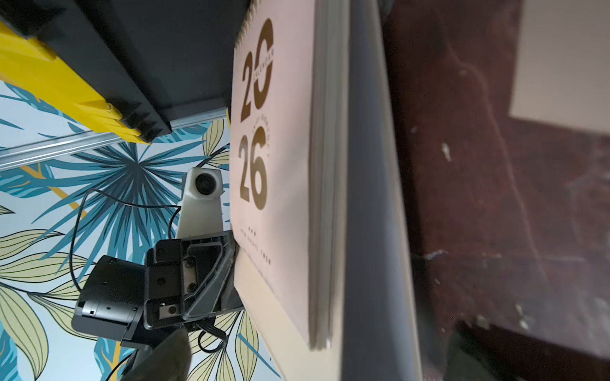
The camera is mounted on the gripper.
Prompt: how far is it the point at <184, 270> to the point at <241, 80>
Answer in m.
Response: 0.163

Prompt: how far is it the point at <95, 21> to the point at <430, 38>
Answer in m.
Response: 0.209

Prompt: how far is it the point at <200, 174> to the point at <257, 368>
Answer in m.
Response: 0.659

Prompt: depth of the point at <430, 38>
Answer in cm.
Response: 6.9

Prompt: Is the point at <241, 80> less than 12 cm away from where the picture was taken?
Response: No.

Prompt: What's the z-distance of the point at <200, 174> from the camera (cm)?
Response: 29.0

